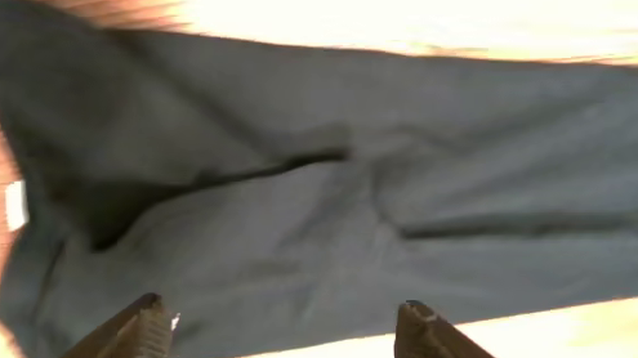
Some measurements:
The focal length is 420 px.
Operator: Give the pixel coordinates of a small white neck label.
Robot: (16, 204)
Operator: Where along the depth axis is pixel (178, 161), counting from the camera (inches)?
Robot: 9.3 in
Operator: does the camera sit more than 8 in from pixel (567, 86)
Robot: yes
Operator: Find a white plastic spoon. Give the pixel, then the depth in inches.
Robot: not in view
